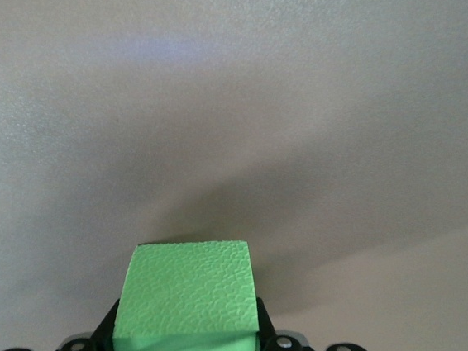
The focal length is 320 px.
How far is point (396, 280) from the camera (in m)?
0.185
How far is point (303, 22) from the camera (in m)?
0.130
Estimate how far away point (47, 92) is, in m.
0.141
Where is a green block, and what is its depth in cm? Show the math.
Location: (186, 329)
Opposite edges: (117, 315), (256, 315)
Size in pixels = 256 − 117 = 139 px
True size ≈ 5.5 cm
Distance = focal length × true size / size in pixels = 320 × 5.5 / 139 = 12.7 cm
